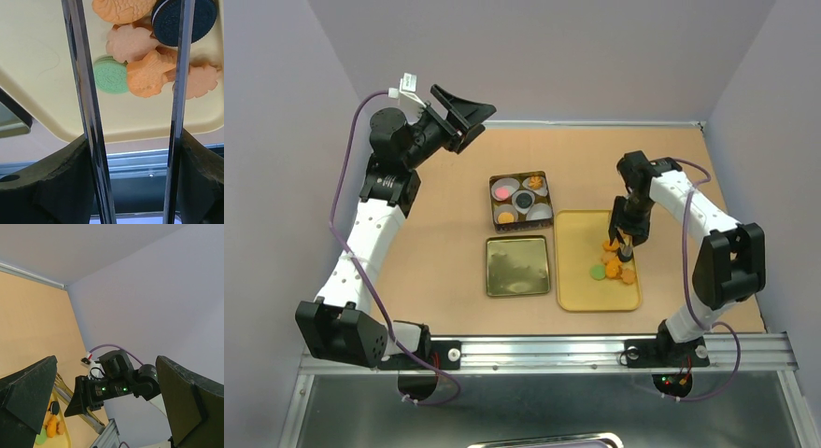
Along the tool's pointing axis, how far past the tip is the yellow tray at column 6, row 41, in cm?
9.7cm.
Which direction, left or right, aligns the end effector with the yellow tray at column 6, row 41?
Left.
